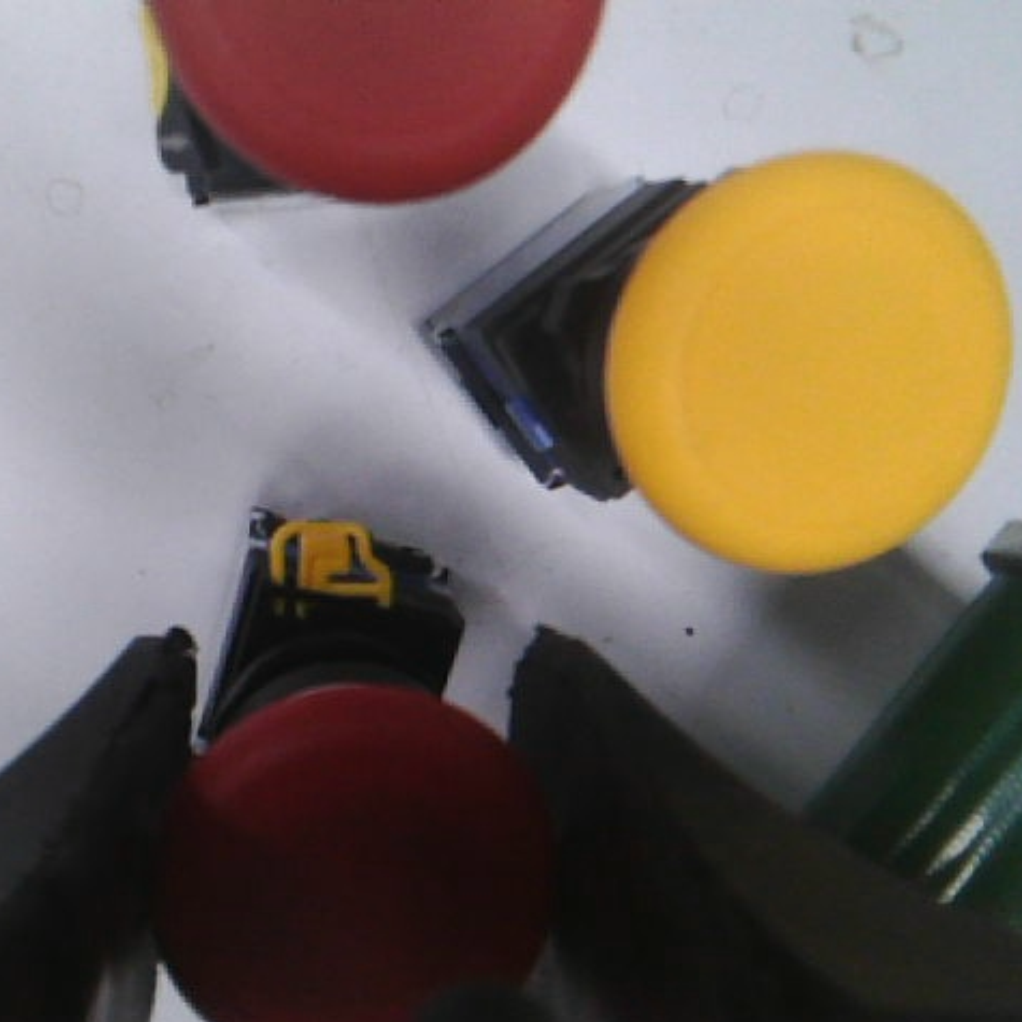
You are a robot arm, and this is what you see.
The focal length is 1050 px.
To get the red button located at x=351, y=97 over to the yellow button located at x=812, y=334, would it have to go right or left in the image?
Right.

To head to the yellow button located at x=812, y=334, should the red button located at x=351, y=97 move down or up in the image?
Down.

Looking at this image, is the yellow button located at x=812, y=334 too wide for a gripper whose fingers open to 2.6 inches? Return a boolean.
False

